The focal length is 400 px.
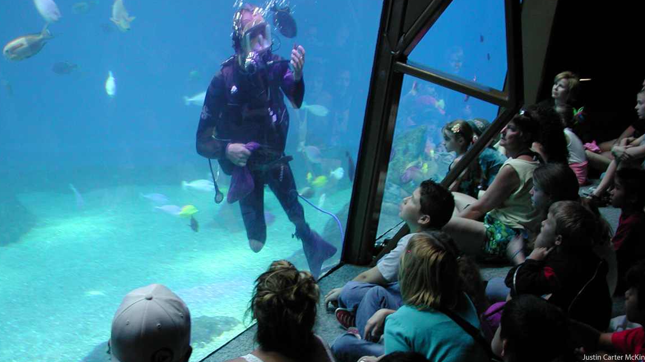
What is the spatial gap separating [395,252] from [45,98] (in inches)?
1206

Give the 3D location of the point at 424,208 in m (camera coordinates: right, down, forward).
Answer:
(0.56, 0.15, 2.16)

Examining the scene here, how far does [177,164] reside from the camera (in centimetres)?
1584

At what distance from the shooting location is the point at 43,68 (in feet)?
88.4

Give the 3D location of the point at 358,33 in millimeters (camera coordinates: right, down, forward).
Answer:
(561, -2292, 6158)

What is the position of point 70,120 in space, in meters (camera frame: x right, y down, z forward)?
(-18.86, -4.52, 29.91)

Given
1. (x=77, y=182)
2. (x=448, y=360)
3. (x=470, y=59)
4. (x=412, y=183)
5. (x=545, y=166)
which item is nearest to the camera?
(x=448, y=360)

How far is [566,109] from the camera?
4248 millimetres

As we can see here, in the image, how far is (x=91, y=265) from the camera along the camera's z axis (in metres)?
5.71

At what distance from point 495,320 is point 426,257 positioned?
74 cm

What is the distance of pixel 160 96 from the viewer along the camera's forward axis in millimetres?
36775

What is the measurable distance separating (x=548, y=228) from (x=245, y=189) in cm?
194

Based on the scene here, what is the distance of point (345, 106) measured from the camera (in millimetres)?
6086

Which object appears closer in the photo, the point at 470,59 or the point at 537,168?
the point at 537,168

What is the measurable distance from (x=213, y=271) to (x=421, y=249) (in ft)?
11.0

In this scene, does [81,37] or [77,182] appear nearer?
[77,182]

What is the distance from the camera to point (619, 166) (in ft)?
11.9

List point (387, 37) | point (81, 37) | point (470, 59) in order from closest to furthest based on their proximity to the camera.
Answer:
point (387, 37) < point (470, 59) < point (81, 37)

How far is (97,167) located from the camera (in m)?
14.4

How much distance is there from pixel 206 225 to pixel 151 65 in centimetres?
3037

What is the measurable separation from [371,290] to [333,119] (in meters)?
5.03

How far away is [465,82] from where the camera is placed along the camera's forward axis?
2771mm

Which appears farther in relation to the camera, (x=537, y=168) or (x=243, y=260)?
(x=243, y=260)
